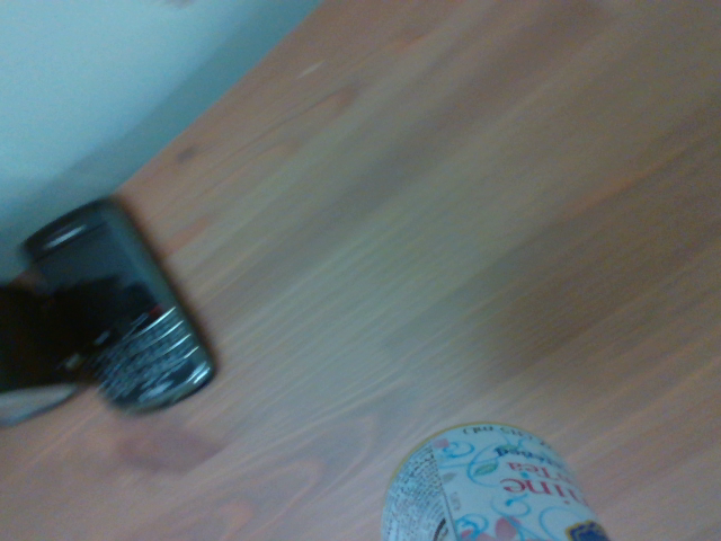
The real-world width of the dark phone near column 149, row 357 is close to 0.059 metres.
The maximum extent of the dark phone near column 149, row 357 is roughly 0.118 metres.
